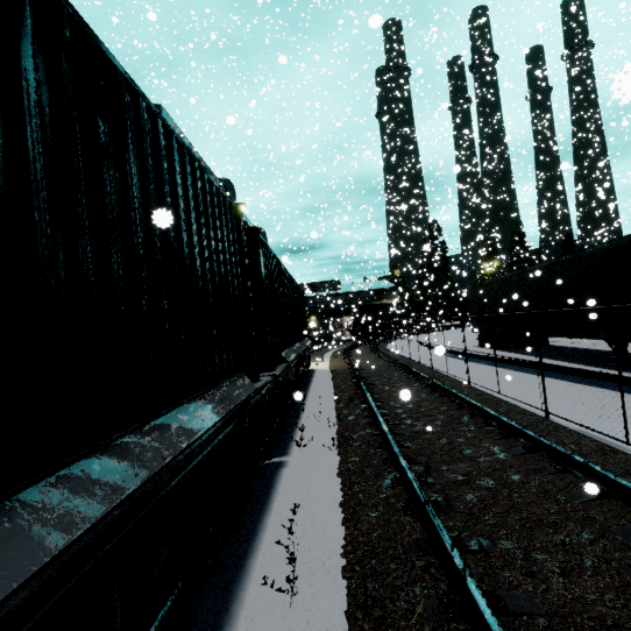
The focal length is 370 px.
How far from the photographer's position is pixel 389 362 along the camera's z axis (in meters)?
18.4

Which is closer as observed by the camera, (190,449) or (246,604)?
(190,449)

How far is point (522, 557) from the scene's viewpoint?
3.23 meters

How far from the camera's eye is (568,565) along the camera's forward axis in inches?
121

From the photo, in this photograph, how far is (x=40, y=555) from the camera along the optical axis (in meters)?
1.25

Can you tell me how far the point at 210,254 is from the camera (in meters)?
4.12

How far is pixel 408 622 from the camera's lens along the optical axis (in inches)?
105

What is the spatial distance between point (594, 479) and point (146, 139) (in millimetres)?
5736

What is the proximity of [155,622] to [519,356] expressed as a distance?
16.5 metres

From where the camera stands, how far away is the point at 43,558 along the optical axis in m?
1.25

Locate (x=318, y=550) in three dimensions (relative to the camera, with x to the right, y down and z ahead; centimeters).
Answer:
(3, 234, 368)

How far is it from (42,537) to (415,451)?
5.57 m

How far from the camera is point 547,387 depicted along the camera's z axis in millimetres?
11729

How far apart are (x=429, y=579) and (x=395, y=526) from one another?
0.85 m

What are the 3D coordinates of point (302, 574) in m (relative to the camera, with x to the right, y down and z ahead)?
(-0.12, 2.34, 3.32)

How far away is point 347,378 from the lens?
14.6 m

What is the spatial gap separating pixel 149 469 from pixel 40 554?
2.47 feet

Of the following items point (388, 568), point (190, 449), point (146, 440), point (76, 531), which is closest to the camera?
point (76, 531)

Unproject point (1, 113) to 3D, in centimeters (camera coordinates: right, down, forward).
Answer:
(-131, -84, 156)

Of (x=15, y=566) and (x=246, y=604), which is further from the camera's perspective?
(x=246, y=604)

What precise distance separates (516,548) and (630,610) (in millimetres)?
865

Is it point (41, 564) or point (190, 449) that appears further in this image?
point (190, 449)

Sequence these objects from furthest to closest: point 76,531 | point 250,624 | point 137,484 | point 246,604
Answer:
1. point 246,604
2. point 250,624
3. point 137,484
4. point 76,531
